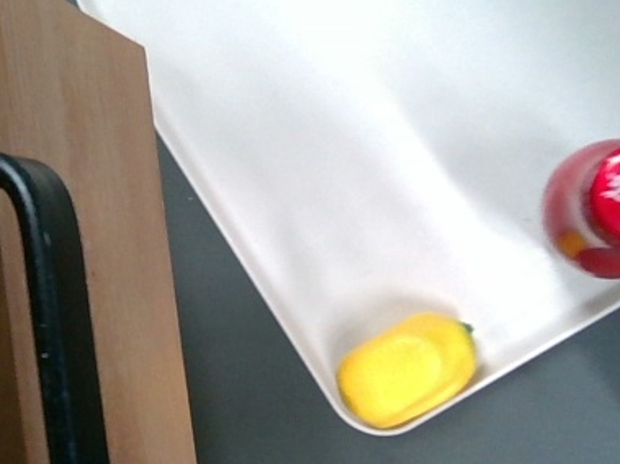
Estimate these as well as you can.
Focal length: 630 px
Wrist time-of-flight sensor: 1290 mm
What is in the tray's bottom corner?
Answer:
It is a yellow toy fruit or vegetable with a small green tip.
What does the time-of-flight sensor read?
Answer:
1290 mm
Which of the two, point column 269, row 62 or the handle @ column 64, row 389, is further from the camera? Reply in plain English.
Answer:
Point column 269, row 62, it's more distant.
What distance is there between point column 360, row 290 and the handle @ column 64, row 389, in mm? Reply in plain English.
Answer:
Estimated: 279 mm.
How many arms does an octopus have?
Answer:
Eight arms
Is it more than 800 mm from the camera to point column 375, row 74? (yes/no)
Answer:
no
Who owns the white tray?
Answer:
Can't tell from the photo.
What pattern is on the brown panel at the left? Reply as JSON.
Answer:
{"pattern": "wood grain"}
